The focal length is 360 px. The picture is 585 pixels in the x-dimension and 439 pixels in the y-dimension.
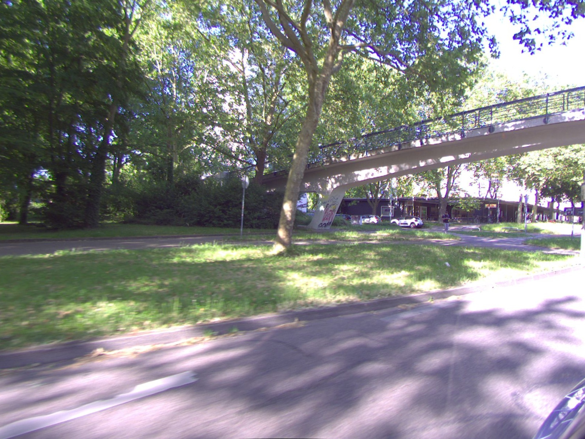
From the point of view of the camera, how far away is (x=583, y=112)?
14.7 metres

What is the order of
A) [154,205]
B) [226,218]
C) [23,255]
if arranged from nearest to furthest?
[23,255] → [226,218] → [154,205]

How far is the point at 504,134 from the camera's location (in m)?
17.7

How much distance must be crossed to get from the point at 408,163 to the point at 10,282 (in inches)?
757

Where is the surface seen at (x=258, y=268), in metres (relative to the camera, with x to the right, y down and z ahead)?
(-0.81, 1.12, 8.58)

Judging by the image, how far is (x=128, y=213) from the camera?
2653cm

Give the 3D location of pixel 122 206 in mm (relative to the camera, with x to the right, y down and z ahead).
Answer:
(-12885, -921, 27166)

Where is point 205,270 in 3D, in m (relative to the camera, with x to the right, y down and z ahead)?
(-1.88, 1.07, 7.83)

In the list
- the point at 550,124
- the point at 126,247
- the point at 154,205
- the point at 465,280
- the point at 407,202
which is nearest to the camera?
the point at 465,280

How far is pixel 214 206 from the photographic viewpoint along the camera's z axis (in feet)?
73.5

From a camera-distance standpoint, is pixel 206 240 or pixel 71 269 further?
pixel 206 240

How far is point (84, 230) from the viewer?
15349 millimetres

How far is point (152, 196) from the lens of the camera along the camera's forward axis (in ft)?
85.4

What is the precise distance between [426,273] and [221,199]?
15843 millimetres

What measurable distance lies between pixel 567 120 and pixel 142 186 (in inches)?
981

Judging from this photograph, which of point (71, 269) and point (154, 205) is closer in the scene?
point (71, 269)

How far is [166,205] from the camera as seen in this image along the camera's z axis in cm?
2664

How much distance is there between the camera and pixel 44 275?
688 cm

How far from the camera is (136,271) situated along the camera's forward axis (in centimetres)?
749

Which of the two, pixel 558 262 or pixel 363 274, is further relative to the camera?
pixel 558 262

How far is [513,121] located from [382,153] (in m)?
6.98

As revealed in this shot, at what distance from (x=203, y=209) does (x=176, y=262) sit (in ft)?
45.1

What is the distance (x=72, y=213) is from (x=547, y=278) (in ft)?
61.4
